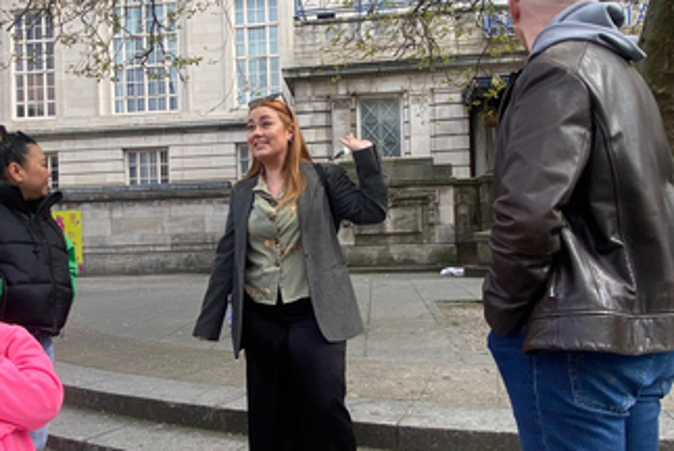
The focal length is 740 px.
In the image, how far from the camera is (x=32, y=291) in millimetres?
3141

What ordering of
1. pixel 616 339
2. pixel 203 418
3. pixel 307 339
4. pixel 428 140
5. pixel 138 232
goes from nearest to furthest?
pixel 616 339
pixel 307 339
pixel 203 418
pixel 138 232
pixel 428 140

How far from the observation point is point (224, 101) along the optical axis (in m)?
26.0

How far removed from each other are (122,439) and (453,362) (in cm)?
244

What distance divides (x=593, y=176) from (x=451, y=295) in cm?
798

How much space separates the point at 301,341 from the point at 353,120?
1586cm

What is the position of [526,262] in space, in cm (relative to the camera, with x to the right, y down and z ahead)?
(46, 8, 188)

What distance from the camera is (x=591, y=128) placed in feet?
6.12

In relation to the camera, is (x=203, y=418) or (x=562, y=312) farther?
(x=203, y=418)

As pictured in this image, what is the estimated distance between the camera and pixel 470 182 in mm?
13703

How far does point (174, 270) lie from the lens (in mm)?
15074

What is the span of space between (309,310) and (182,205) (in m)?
12.2

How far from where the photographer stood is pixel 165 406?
15.2ft

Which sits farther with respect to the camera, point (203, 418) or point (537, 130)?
point (203, 418)

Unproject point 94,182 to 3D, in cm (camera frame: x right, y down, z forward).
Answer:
(-871, -157, 2612)

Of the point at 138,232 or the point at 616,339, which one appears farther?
the point at 138,232

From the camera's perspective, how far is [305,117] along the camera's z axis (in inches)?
726

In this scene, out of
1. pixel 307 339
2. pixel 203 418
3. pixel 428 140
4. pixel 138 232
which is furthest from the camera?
pixel 428 140

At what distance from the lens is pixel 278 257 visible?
10.5 feet

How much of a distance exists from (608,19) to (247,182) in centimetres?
177

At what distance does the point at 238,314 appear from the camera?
323cm

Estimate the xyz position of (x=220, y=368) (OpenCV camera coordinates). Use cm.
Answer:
(-88, 105, 558)

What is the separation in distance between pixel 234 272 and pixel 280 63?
22.8 m
